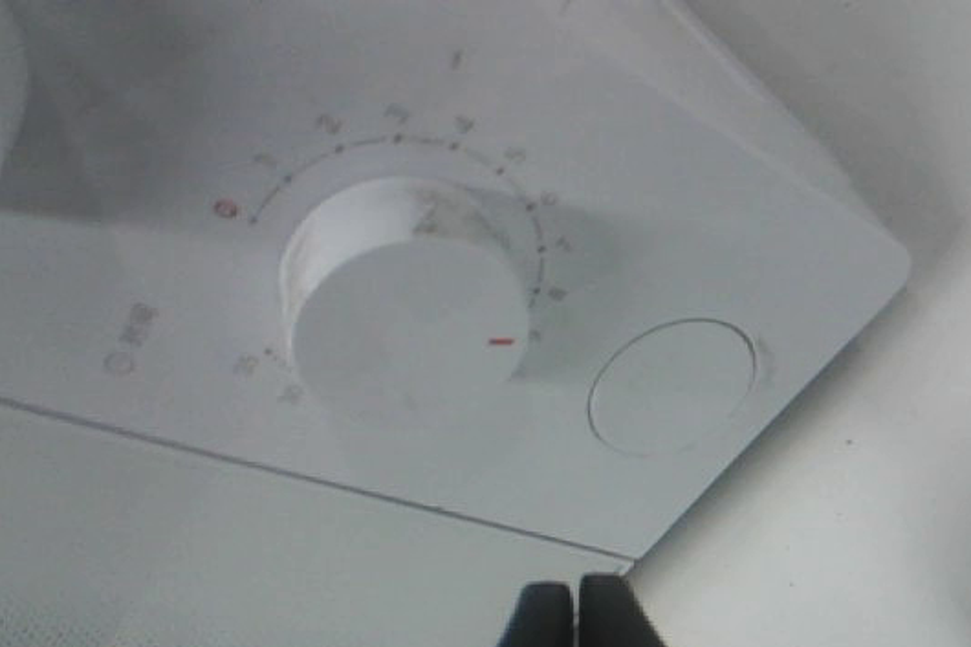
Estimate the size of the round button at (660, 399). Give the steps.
Physical size ≈ 3.4 cm
Endpoints: (614, 446), (732, 328)
Size in pixels = √((732 - 614)² + (446 - 328)²) = 167 px
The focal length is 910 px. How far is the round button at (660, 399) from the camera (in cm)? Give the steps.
Distance = focal length · physical size / size in pixels = 910 · 3.4 / 167 = 18.5 cm
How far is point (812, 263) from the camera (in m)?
0.172
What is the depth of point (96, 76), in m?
0.118
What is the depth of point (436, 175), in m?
0.139
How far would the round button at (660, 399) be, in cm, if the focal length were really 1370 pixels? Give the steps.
Distance = focal length · physical size / size in pixels = 1370 · 3.4 / 167 = 27.9 cm
